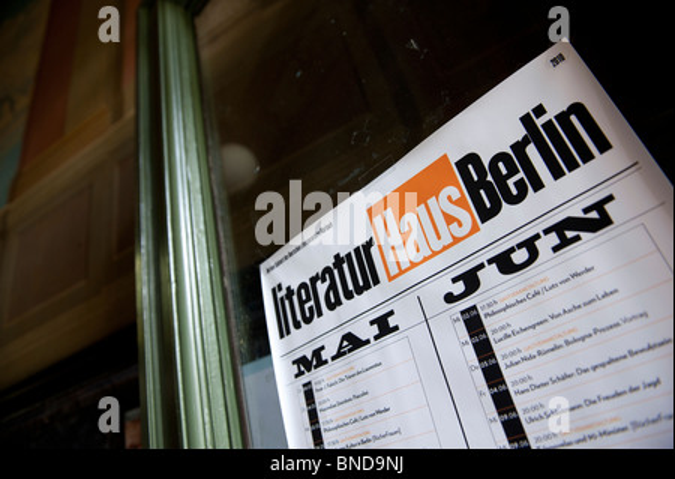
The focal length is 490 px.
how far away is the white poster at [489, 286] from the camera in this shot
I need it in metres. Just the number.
0.448
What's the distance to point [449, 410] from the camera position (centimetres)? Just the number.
45.2
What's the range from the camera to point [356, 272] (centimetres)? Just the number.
55.6
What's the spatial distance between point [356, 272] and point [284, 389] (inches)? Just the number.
6.7
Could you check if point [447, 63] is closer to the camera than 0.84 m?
yes
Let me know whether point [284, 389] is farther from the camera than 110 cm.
no
